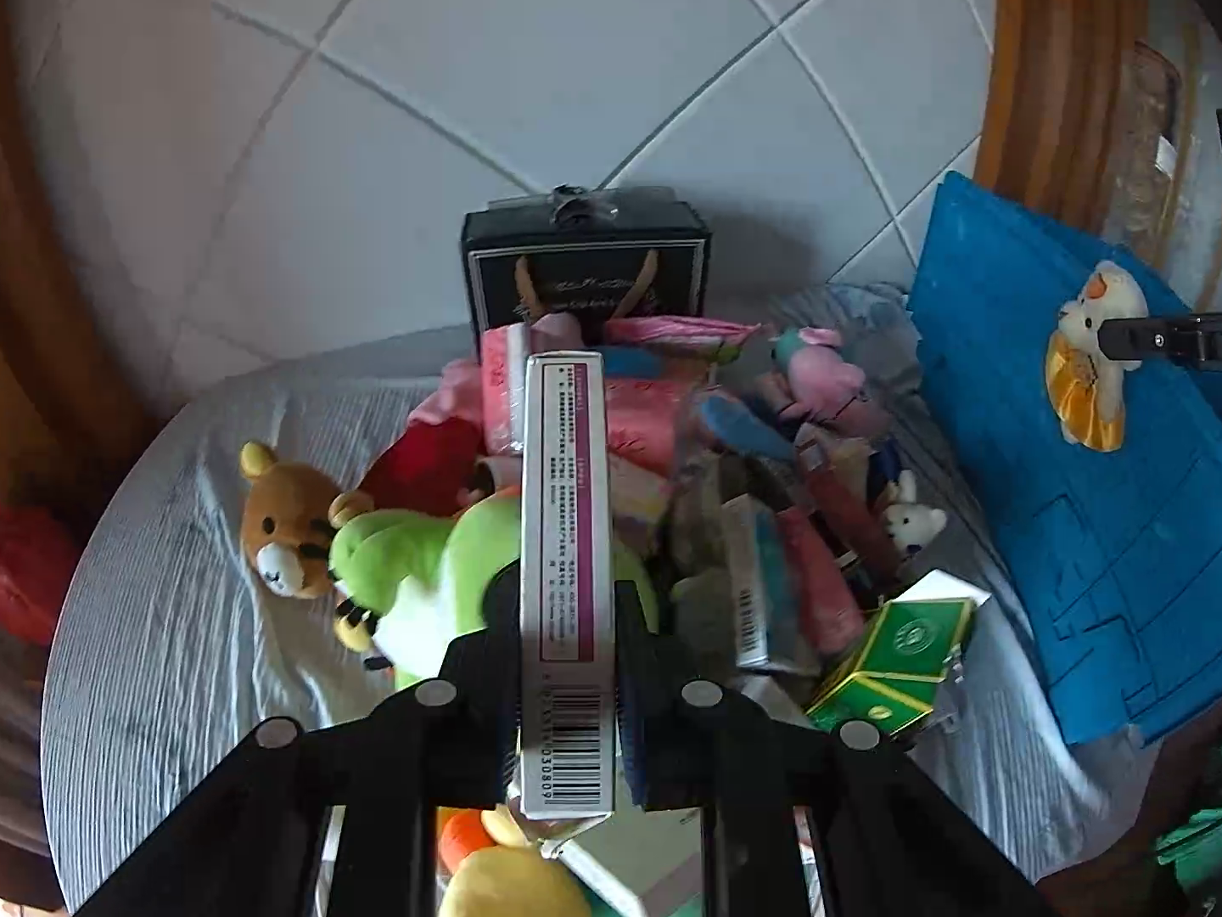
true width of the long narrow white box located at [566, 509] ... 1.8 centimeters
